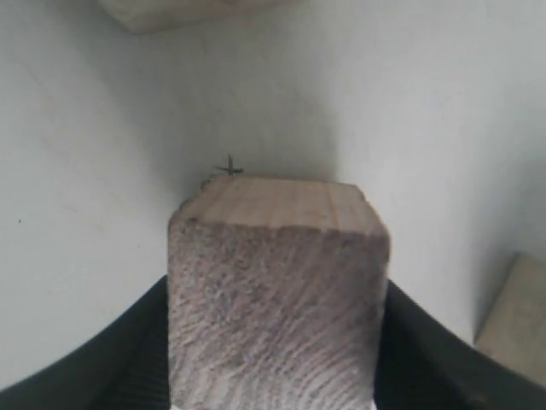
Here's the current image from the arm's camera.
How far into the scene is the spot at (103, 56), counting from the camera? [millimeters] The camera is 136mm from the spot at (103, 56).
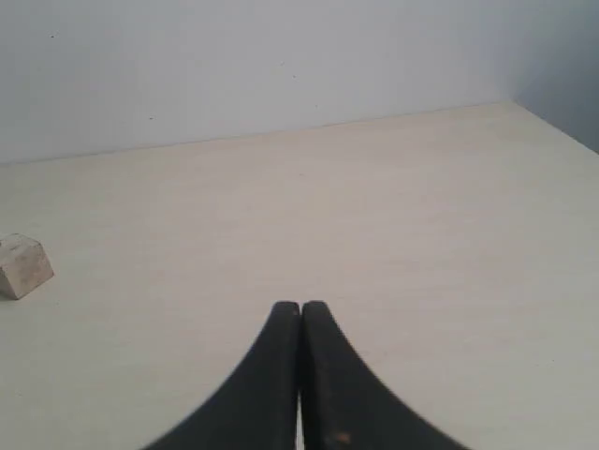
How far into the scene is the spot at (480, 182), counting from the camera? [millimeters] The camera is 531mm from the spot at (480, 182).
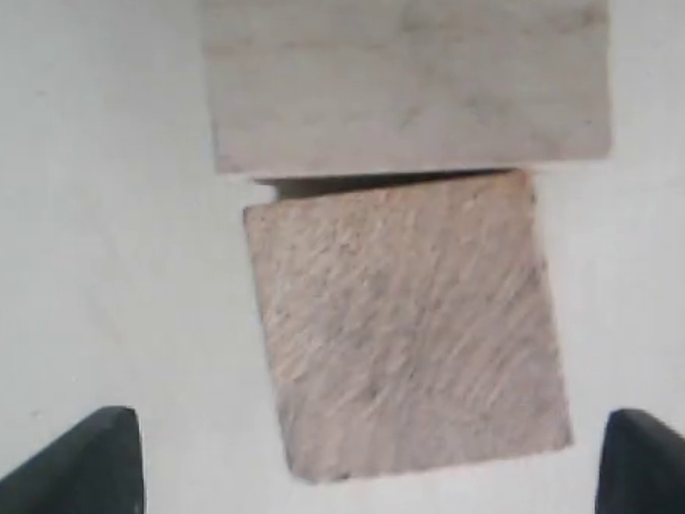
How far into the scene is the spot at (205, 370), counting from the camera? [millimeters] The camera is 176mm from the spot at (205, 370).
